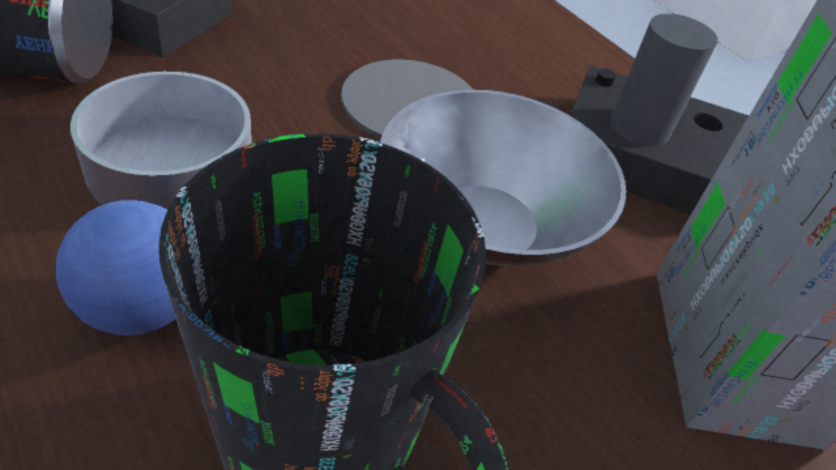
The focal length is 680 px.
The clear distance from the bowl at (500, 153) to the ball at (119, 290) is 8.9 cm.
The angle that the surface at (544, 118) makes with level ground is 68°.
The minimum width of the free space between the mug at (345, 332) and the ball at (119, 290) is 3.1 cm.
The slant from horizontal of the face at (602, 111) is 0°.
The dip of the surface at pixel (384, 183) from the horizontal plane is 87°.
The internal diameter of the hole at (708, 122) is 1.9 cm.
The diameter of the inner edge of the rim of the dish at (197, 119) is 8.2 cm.
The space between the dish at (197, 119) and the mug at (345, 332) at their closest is 9.5 cm.
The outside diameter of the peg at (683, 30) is 3.7 cm.
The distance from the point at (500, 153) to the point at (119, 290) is 21.8 cm.
